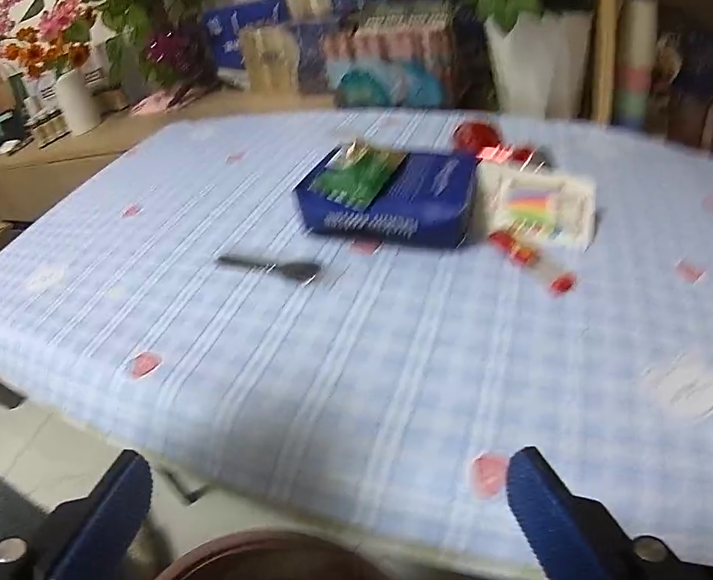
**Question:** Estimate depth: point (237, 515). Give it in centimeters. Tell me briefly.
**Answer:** Point (237, 515) has a depth from the camera of 69.9cm.

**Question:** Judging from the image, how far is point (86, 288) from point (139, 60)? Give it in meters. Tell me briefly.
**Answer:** The segment joining point (86, 288) and point (139, 60) has a length of 0.924m.

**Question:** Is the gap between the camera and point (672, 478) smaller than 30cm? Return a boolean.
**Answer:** true

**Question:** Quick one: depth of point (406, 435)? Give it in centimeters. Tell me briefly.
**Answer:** The camera sees point (406, 435) at a depth of 25.0cm.

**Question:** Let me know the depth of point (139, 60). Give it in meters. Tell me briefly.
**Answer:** From the viewpoint of this photo, point (139, 60) is 1.026m away.

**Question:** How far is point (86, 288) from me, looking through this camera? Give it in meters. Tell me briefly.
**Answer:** From the viewpoint of this photo, point (86, 288) is 0.410m away.

